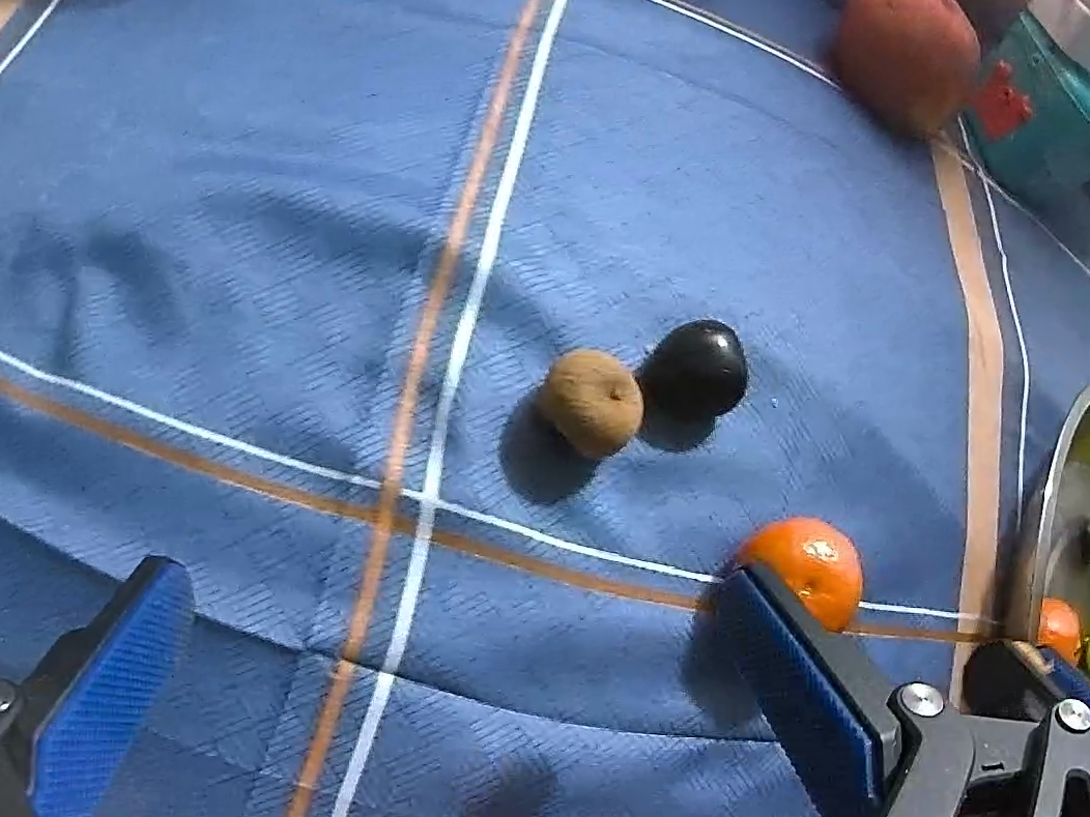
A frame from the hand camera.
Measure how far the orange at pixel x=811, y=554 and the brown fruit at pixel x=586, y=396 are from each other. A rough figure will do.
=> 0.07 metres.
Estimate depth: the brown fruit at pixel x=586, y=396. A rough figure will do.
=> 0.15 metres.
would the brown fruit at pixel x=586, y=396 be more than 0.01 metres across
=> Yes.
Let me know the depth of the orange at pixel x=811, y=554. A rough figure will do.
=> 0.13 metres.
